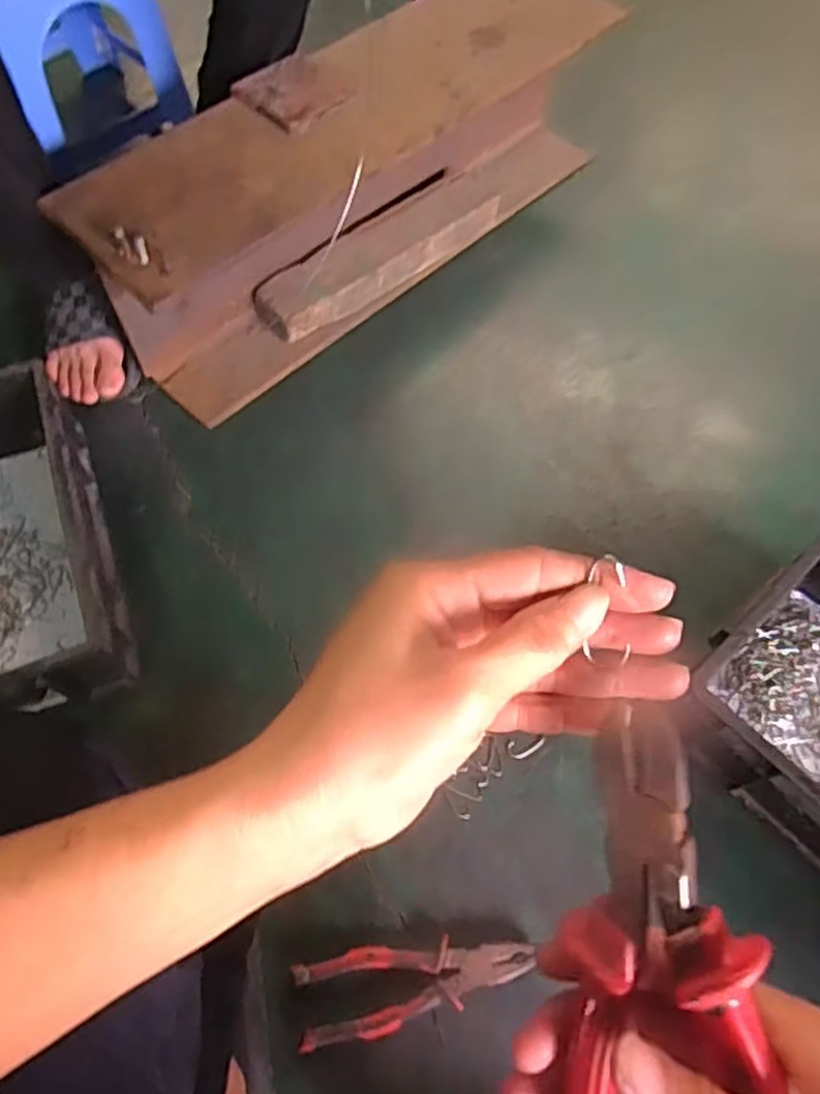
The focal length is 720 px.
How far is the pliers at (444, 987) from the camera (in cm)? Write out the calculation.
Edges: (301, 986), (518, 943)
True size across the view ≈ 18.1 cm
Apparent size = √((518 - 301)² + (986 - 943)²) = 221 px
Depth = focal length × true size / apparent size = 720 × 18.1 / 221 = 59.0 cm
